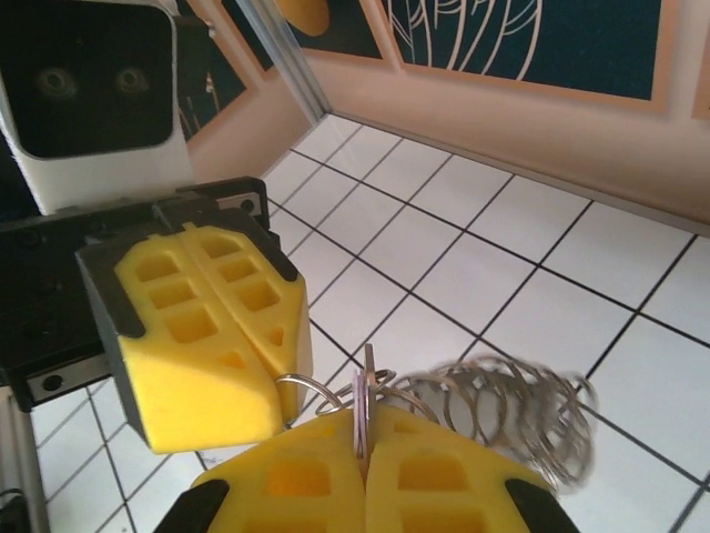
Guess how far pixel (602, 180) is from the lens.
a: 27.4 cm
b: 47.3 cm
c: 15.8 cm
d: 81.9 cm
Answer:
b
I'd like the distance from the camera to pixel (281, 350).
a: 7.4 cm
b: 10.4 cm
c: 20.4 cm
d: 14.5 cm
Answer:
b
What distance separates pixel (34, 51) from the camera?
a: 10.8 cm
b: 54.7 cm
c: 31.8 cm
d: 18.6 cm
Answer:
a
